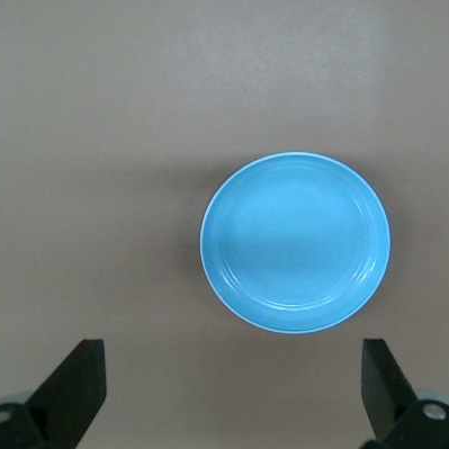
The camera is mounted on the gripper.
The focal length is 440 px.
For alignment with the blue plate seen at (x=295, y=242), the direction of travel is right.
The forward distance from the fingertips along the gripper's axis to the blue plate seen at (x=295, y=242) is thirty-one centimetres.
